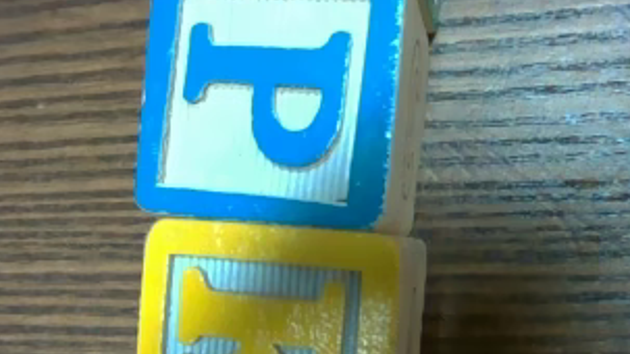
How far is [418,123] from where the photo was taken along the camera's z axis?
0.096 metres

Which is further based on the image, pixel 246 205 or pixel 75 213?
pixel 75 213

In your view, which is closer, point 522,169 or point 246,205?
point 246,205

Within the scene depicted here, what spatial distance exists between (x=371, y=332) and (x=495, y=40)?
5.2cm

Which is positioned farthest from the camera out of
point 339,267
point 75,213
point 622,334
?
point 75,213

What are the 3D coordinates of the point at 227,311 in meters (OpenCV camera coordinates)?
(-0.010, 0.015, 0.075)

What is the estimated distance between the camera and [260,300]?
0.074m

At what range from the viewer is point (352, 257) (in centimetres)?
7.2

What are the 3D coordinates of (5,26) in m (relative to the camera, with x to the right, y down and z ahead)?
(-0.055, -0.026, 0.123)

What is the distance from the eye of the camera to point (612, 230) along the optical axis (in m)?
0.094

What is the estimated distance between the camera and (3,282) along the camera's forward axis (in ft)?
0.385

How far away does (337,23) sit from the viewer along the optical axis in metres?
0.075

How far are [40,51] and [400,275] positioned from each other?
0.082 meters

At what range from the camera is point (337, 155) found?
0.242ft

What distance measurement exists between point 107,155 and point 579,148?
0.075 metres

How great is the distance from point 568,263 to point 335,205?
0.137ft

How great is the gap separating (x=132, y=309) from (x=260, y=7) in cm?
5.8

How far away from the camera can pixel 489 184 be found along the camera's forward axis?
99 millimetres

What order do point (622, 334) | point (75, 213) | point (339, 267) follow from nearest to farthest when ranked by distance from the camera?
point (339, 267) → point (622, 334) → point (75, 213)

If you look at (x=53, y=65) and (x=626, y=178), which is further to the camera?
(x=53, y=65)

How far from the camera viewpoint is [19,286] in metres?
0.117

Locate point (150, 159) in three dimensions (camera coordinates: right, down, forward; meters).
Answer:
(-0.019, -0.002, 0.079)

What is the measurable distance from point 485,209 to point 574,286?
17mm
